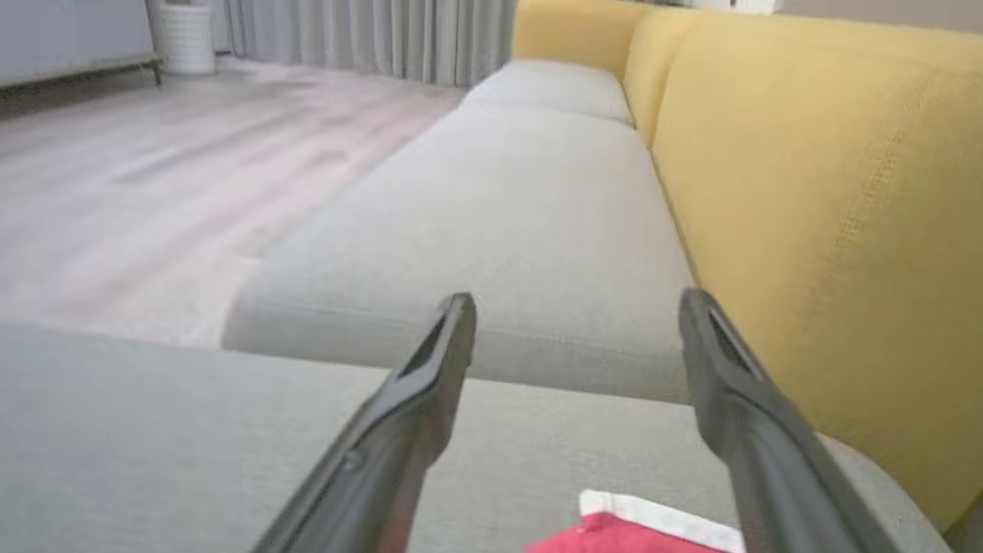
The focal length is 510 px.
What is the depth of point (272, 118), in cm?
225.1
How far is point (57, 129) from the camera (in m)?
1.83
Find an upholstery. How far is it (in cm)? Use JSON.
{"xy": [511, 213], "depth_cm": 72.5}
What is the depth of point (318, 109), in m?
2.52
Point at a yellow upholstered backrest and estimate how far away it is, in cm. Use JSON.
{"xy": [917, 174], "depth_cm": 40.6}
